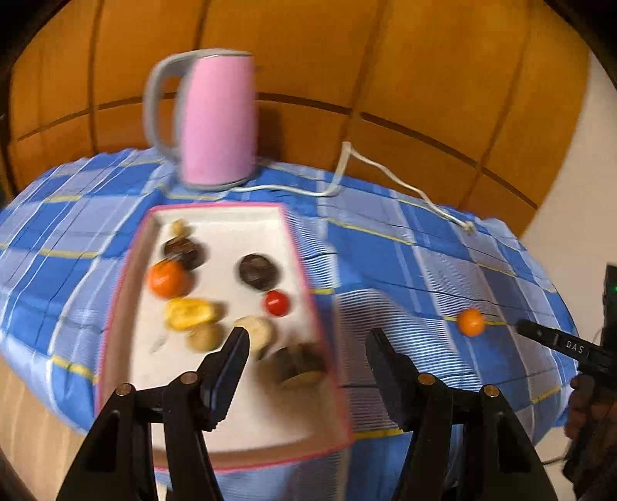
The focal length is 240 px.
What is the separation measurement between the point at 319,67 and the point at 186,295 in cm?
49.5

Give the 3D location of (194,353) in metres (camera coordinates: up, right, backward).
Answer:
(-0.075, -0.098, -0.182)

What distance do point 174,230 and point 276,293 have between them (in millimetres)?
162

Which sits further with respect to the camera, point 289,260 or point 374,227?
point 374,227

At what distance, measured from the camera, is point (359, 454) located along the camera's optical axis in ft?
0.487

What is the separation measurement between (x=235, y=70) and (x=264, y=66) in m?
0.186

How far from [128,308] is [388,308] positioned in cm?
26.7

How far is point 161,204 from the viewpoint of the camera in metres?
0.318

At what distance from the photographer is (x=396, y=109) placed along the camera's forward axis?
1.372ft

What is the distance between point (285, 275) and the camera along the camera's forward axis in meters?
0.267

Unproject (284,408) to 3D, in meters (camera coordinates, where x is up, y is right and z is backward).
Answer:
(-0.113, -0.017, -0.167)

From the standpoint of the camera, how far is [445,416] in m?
0.052

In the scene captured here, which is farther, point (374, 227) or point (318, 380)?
point (374, 227)

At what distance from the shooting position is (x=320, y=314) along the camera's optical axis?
244 millimetres

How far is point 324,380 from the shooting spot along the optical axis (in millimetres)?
175

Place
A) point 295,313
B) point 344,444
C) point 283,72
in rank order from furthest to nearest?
point 283,72
point 295,313
point 344,444

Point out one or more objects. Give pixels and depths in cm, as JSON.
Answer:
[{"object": "blue checked cloth", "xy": [405, 251], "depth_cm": 37.1}]

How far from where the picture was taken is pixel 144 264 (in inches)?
9.10
